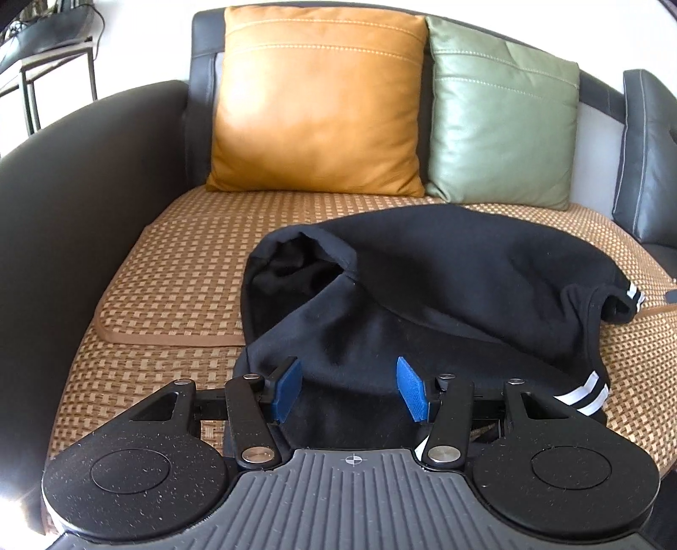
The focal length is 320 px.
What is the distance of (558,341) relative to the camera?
0.846 feet

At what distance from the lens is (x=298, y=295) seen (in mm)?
320

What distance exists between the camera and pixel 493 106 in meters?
0.509

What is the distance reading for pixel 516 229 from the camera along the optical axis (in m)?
0.308

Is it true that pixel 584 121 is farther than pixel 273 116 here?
Yes

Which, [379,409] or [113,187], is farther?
[113,187]

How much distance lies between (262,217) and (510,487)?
481 mm

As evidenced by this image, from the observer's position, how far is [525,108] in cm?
50.8

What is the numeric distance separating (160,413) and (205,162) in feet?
2.060

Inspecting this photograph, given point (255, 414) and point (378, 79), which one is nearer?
point (255, 414)

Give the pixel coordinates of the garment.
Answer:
[423,296]

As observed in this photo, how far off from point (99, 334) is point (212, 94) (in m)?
0.506

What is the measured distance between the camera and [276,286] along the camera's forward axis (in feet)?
1.042

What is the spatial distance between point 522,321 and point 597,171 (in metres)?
0.847

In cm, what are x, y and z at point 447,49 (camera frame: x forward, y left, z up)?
(47.5, -19.8, 45.8)

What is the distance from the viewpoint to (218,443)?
20.1 centimetres

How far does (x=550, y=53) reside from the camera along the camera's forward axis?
57.0cm

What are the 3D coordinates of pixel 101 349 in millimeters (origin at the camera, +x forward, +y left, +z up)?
(260, 265, -73)
